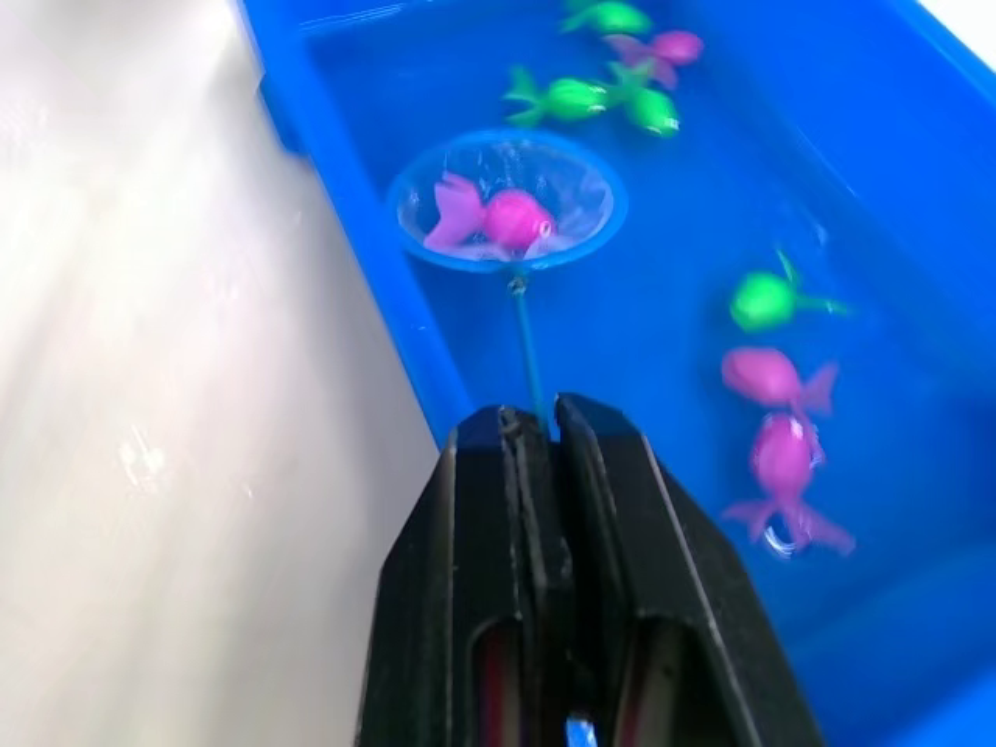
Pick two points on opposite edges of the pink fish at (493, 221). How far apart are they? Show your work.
Physical size ≈ 3.4 cm
Edges: (439, 211), (551, 233)
Size in the image = √((551 − 439)² + (233 − 211)²) = 114 px
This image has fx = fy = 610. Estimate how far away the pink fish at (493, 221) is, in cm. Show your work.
Depth = focal length × physical size / size in the image = 610 × 3.4 / 114 = 18.2 cm
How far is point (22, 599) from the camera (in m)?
0.173
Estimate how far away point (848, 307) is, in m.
0.204
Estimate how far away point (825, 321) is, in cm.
20.0
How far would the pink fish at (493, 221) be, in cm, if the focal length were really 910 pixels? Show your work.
Depth = focal length × physical size / size in the image = 910 × 3.4 / 114 = 27.1 cm
